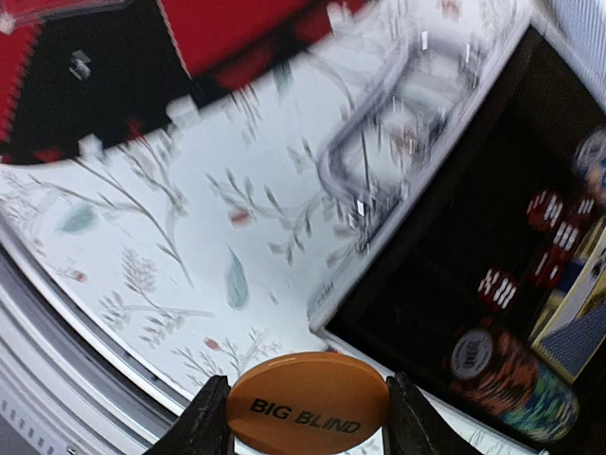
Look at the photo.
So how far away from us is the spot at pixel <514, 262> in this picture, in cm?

15.1 centimetres

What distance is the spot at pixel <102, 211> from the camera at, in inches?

6.0 inches

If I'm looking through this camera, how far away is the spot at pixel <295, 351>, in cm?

16.1 centimetres

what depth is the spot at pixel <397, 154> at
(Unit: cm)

15.5 centimetres

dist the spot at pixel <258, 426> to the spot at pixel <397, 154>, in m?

0.133 metres

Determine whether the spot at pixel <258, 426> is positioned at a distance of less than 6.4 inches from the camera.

Yes

